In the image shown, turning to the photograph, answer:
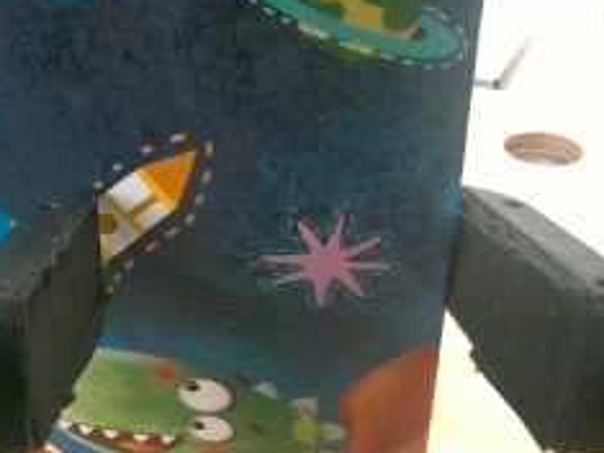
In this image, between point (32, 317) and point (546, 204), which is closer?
point (32, 317)

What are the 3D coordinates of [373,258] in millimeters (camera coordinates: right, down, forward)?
(12, 5, 97)

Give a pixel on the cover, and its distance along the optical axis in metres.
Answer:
(70, 39), 0.081 metres

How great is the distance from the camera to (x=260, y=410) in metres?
0.13

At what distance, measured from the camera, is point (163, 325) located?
0.12m

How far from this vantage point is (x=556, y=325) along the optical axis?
0.249 feet

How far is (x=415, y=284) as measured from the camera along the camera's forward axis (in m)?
0.10

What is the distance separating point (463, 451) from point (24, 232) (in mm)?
203

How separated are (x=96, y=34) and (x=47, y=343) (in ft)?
0.15

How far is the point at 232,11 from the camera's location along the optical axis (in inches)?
3.09

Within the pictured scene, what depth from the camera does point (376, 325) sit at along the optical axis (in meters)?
0.10

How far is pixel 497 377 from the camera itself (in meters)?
0.09

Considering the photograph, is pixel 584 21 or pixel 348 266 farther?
pixel 584 21

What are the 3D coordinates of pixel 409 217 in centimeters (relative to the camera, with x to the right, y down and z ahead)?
(1.7, -0.2, 9.3)

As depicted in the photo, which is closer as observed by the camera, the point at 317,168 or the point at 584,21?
the point at 317,168

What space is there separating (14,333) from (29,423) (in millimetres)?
12

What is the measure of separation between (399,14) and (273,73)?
1.9cm

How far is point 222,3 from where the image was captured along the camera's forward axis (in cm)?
7.8
